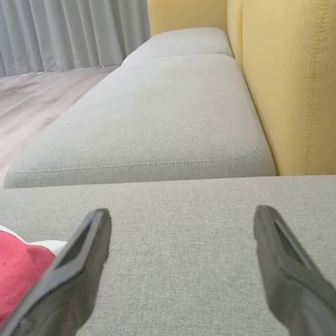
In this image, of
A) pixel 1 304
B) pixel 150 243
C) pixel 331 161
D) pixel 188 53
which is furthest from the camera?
pixel 188 53

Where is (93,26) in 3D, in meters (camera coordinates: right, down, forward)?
(-0.769, -1.461, 3.781)

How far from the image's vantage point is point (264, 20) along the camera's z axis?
90.0 centimetres

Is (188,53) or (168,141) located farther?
(188,53)

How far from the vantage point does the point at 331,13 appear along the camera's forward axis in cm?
51.0

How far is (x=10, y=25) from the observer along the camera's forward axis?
3861 mm

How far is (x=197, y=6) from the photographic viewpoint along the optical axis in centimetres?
274.2

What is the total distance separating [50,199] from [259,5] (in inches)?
32.26

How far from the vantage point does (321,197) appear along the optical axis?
0.433m

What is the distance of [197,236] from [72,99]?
8.319 feet

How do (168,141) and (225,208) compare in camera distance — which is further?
(168,141)

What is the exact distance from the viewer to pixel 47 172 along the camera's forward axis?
717mm

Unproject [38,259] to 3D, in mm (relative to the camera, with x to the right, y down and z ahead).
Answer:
(-108, 77, 295)

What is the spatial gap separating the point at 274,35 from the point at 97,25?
339.9cm

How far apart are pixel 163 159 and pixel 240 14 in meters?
1.203

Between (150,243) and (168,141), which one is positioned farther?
(168,141)

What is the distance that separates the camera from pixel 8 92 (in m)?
3.213

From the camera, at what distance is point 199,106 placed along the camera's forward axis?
2.861 feet

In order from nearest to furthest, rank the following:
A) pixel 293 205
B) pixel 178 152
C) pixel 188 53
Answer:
pixel 293 205, pixel 178 152, pixel 188 53

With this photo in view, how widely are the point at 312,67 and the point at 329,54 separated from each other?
0.030 m

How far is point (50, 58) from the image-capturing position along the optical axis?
3980mm

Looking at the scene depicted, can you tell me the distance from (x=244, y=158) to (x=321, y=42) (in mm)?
239

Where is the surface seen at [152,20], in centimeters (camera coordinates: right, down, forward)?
(-12.0, -115.8, 287.3)
